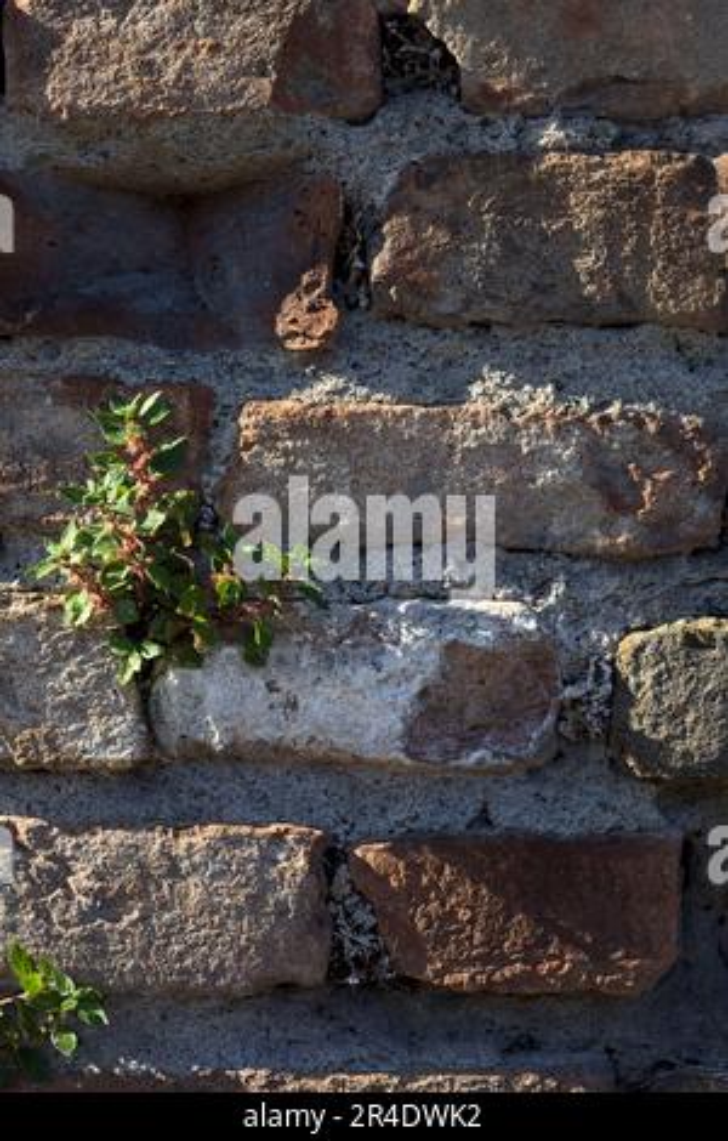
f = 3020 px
What depth does the camera see the surface at 236,889 at? Roughly is fine. Write numbers in words. One hundred forty-five centimetres.
distance the brick at pixel 379,690 and the small plant at pixel 161,554
Roughly is fine. Write numbers in words. Twelve centimetres.
What's the camera depth reading for the brick at pixel 379,690? Roughly is fine. Write numbers in words. One hundred forty-five centimetres.
From the camera, how far is the small plant at pixel 161,554? Roughly is fine. Write numbers in words. One hundred forty-four centimetres.
How far does the camera sit from the red brick at pixel 527,911? Roughly is fine. Write numbers in words. One hundred forty-four centimetres.
